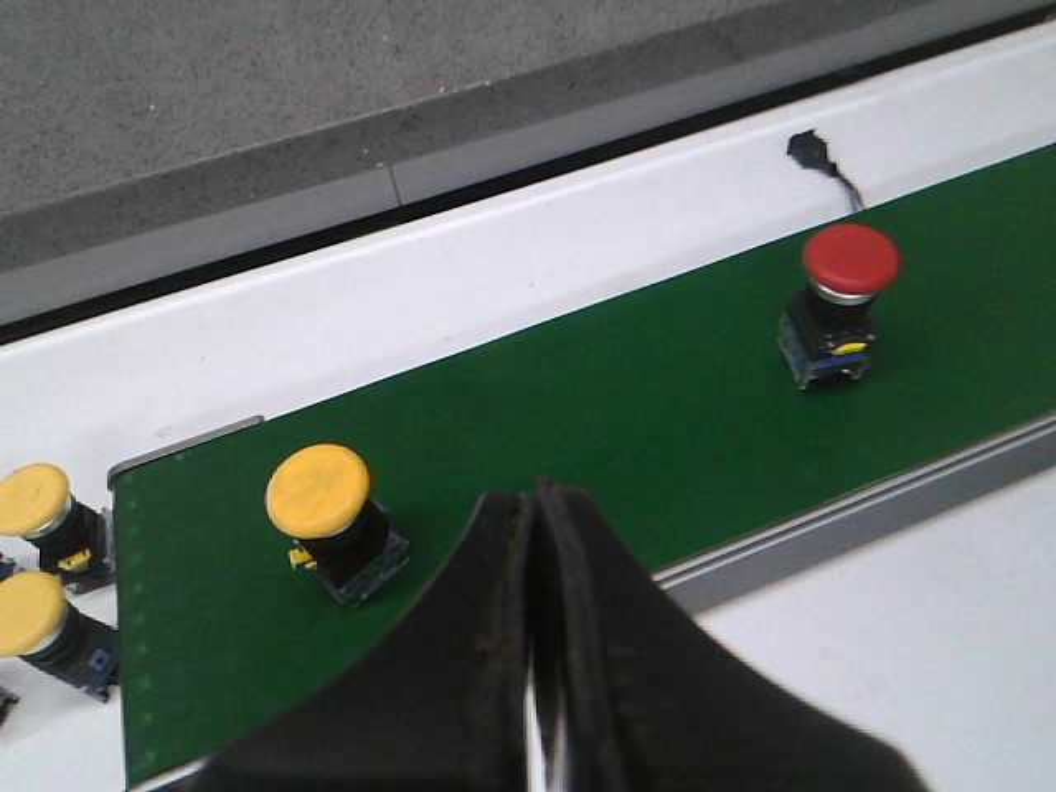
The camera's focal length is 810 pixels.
Input: Estimate how far from the lens the orange-yellow mushroom-capped button at 30,594 is.
(A) 10cm
(B) 36cm
(C) 19cm
Output: (B)
Input: Not the pixel distance, the real one: how far is the yellow button at 320,487 from the orange-yellow mushroom-capped button at 30,594?
(A) 5cm
(B) 16cm
(C) 27cm
(D) 9cm
Output: (B)
Input: What width must the gripper clear to close on the yellow button at 320,487?
(A) 7cm
(B) 4cm
(C) 2cm
(D) 1cm
Output: (B)
